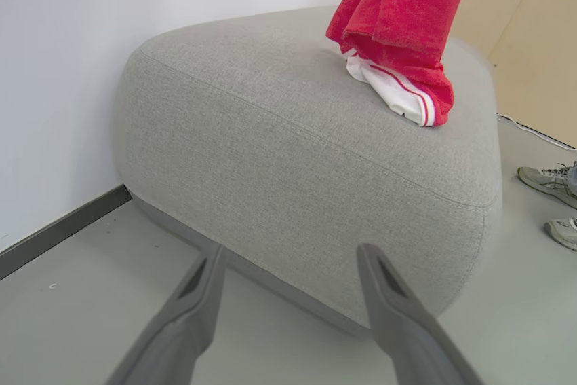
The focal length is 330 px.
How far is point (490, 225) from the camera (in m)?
0.368
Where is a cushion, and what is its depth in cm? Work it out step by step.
Pixel: (299, 140)
Opposite edges: (113, 107), (501, 211)
Size in pixels = sqrt((501 - 113)^2 + (211 - 107)^2) = 402 px
Real size ≈ 50.5 cm
Depth = focal length * real size / size in pixels = 330 * 50.5 / 402 = 41.5 cm
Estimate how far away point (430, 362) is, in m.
0.078
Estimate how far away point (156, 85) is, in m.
0.410
